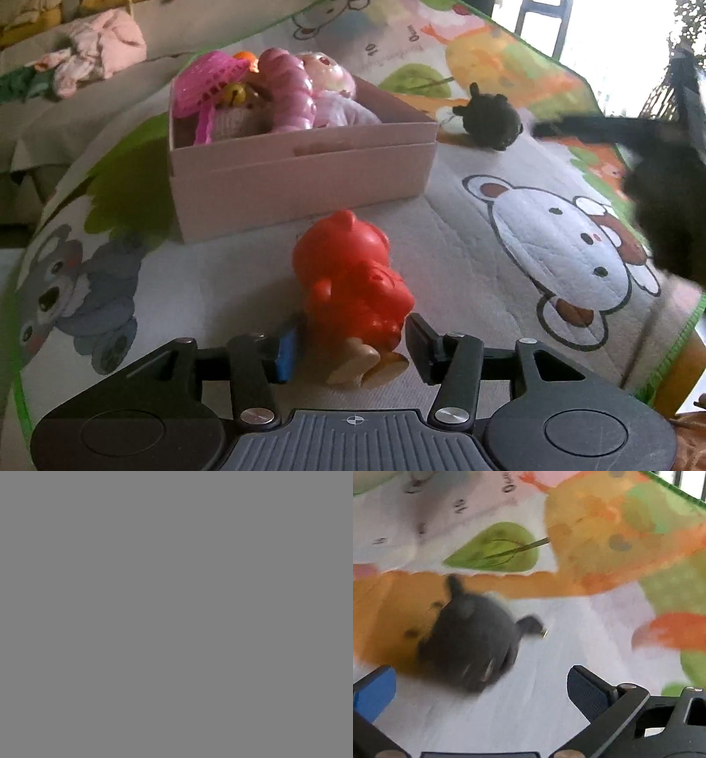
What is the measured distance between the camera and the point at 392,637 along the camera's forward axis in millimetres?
275

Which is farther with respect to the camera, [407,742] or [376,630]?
[376,630]

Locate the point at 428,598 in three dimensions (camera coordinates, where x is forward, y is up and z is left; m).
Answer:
(0.341, 0.018, 0.117)

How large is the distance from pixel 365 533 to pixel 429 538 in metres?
0.185

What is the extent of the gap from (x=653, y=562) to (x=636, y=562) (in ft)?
0.079

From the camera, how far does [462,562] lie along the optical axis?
1.598 ft

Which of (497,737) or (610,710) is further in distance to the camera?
(497,737)

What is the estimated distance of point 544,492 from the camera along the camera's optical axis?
0.499 meters

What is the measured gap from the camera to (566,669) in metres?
0.275

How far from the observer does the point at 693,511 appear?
430 mm

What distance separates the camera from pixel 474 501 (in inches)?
20.90

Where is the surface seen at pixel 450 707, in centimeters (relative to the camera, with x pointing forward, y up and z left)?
(22.0, -7.1, 5.8)

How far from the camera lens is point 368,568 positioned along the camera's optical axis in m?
0.380

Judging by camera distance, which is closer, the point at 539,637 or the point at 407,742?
the point at 407,742

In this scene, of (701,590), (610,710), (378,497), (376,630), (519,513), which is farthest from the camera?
(378,497)

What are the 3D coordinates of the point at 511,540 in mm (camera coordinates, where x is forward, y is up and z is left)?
(498, 124, 29)

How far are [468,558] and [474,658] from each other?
0.325 m

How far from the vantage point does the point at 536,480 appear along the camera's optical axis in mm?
506

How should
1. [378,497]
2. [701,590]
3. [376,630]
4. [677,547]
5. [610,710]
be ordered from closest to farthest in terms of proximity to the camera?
[610,710]
[376,630]
[701,590]
[677,547]
[378,497]

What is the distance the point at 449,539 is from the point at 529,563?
16.9 cm

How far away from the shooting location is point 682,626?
1.114ft

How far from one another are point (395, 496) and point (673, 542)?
613mm

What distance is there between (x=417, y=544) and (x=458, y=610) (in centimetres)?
39.4
